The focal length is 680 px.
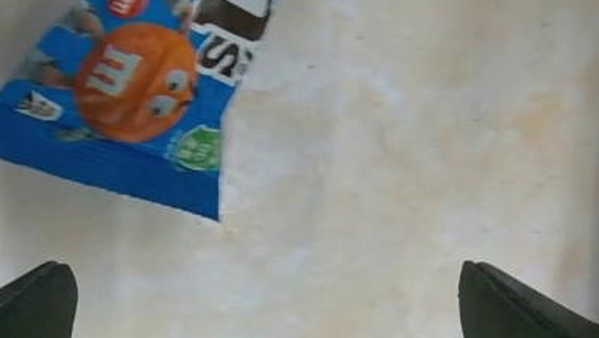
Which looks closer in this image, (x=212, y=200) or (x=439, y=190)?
(x=212, y=200)

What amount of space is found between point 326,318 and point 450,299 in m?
0.054

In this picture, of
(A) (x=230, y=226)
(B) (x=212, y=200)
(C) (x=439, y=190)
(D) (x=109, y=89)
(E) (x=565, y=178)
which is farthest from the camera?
(E) (x=565, y=178)

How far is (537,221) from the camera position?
0.269 metres

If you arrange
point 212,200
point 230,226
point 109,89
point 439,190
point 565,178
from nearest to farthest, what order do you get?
point 109,89 < point 212,200 < point 230,226 < point 439,190 < point 565,178

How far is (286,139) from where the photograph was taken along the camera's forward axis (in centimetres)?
20.7

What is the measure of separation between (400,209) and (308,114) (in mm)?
52

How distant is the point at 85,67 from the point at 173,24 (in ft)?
0.075

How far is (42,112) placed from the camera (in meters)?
0.155

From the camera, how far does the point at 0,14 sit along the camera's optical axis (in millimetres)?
160

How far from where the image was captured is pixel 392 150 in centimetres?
22.7

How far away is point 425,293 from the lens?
251mm

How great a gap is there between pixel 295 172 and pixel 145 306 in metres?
0.061

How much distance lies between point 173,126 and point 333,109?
0.192ft

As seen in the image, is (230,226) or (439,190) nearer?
(230,226)

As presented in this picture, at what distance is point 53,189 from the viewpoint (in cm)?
17.7

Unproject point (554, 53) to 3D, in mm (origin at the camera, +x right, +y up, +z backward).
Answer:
(92, 41, -249)

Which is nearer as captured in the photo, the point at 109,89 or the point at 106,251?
the point at 109,89

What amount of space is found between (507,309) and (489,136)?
5.23 inches

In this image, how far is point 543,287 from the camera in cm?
28.3

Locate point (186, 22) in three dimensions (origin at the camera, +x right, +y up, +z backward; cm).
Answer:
(-2.7, 3.4, -15.9)

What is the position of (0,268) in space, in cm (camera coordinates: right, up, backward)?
(-8.1, -2.7, -17.7)

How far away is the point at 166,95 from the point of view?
16.6 cm
